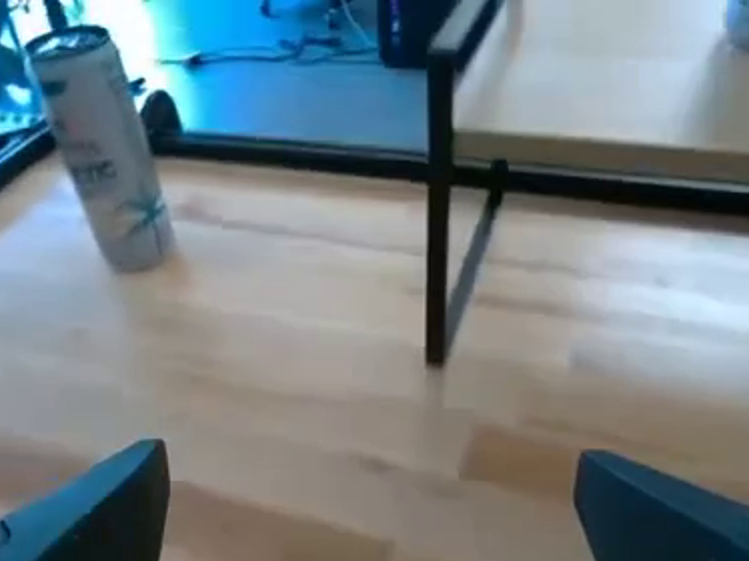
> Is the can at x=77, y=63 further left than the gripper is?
yes
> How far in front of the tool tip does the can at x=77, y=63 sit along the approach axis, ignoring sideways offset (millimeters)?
321 mm
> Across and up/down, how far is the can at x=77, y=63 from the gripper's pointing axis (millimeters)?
left 158 mm, up 85 mm
